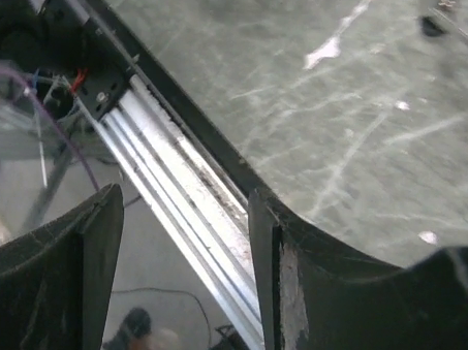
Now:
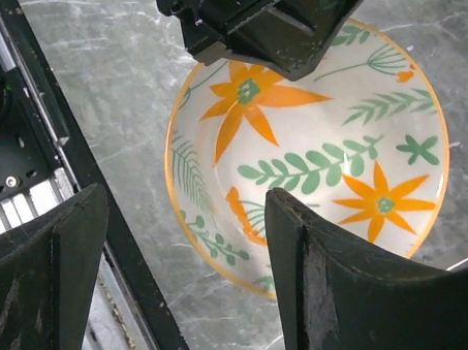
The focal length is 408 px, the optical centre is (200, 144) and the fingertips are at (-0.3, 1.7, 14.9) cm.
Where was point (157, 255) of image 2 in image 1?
[219, 113]
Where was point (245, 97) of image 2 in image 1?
out of view
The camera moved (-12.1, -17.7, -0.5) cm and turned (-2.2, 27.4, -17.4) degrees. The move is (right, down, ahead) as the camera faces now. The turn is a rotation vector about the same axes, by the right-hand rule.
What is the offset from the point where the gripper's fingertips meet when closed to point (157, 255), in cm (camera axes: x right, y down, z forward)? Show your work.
Match in image 1: (219, 113)
Lens distortion: small
Without the rotation = (219, 113) rotated by (2.2, -27.4, 17.4) degrees = (28, 69)
Shift in y = 69 − 255 = -186 px
Pixels from centre = 69 − 144 = -75 px
Depth = (focal length × move down − pixels from centre × move ahead) / shift = (408 × (-17.7) − (-75) × (-0.5)) / (-186) = (-7221.6 − 37.5) / (-186) = -7259.1 / (-186) = 39.0 cm
Right of the camera = (x − centre x) × depth / focal length = (157 − 200) × 39.0 / 408 = -4.1 cm
Down from the camera = (y − centre y) × depth / focal length = (255 − 144) × 39.0 / 408 = 10.6 cm
Offset = (right, down, depth) − fingertips = (-4.1, 10.6, 39.0) − (-0.3, 1.7, 14.9) = (-3.8, 8.9, 24.1) cm
Would closing now pinch that exact spot? no
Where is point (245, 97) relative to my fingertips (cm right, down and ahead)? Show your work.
Match in image 1: out of view, so can't triangulate
Depth by eye ≈ 21.0 cm
Right of the camera = (x − centre x) × depth / focal length = (245 − 200) × 21.0 / 408 = 2.3 cm
Down from the camera = (y − centre y) × depth / focal length = (97 − 144) × 21.0 / 408 = -2.4 cm
Offset = (right, down, depth) − fingertips = (2.3, -2.4, 21.0) − (-0.3, 1.7, 14.9) = (2.6, -4.1, 6.1) cm
Would closing now pinch that exact spot? no
